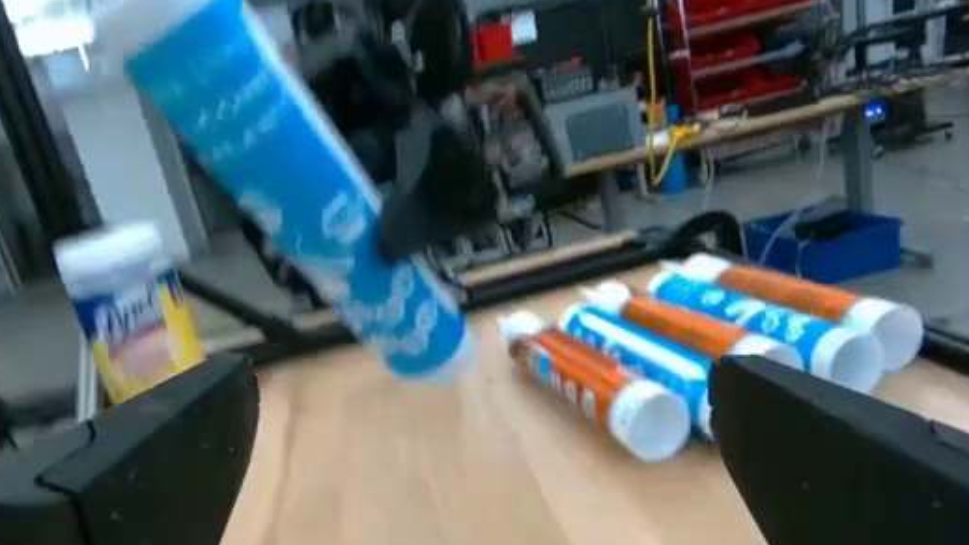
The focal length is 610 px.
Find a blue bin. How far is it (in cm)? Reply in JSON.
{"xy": [835, 260], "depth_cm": 243.2}
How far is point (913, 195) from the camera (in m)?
3.17
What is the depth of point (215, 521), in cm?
8.8
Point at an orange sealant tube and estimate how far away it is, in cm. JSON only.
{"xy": [643, 417], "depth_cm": 39.2}
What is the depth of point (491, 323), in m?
0.71
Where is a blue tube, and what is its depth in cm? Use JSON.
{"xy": [238, 103], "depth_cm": 20.4}
